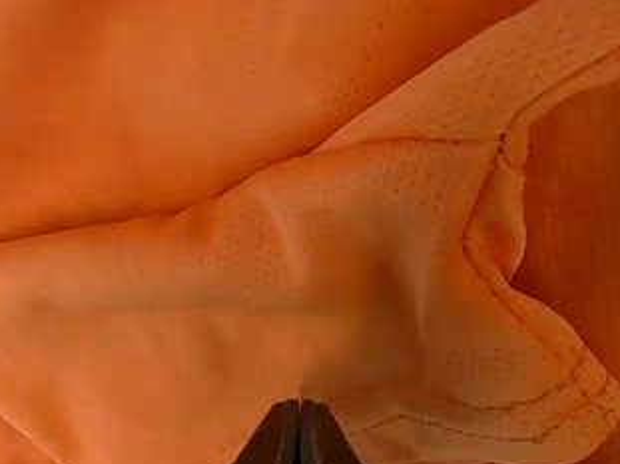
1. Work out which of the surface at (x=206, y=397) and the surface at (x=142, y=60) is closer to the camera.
The surface at (x=142, y=60)
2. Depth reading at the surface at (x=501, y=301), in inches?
~4.1 inches
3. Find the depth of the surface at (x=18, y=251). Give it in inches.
~6.7 inches
